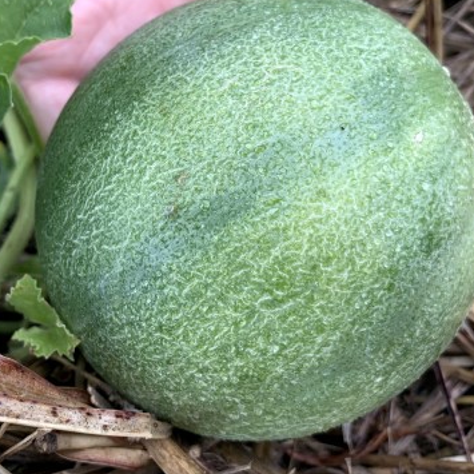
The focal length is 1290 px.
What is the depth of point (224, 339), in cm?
34.5
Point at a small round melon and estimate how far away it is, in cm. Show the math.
Pixel: (265, 211)
Edges: (84, 351), (445, 71)
Size in the image = sqrt((445 - 84)^2 + (351 - 71)^2) = 457 px
Physical size ≈ 12.4 cm
Distance from the camera = focal length * physical size / size in the image = 1290 * 12.4 / 457 = 35.0 cm
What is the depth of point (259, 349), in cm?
34.4
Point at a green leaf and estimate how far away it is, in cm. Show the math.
Pixel: (43, 318)
Edges: (16, 283), (67, 357)
Size in the image = sqrt((67 - 16)^2 + (357 - 283)^2) = 90 px
Physical size ≈ 2.6 cm
Distance from the camera = focal length * physical size / size in the image = 1290 * 2.6 / 90 = 37.3 cm
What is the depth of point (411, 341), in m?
0.35
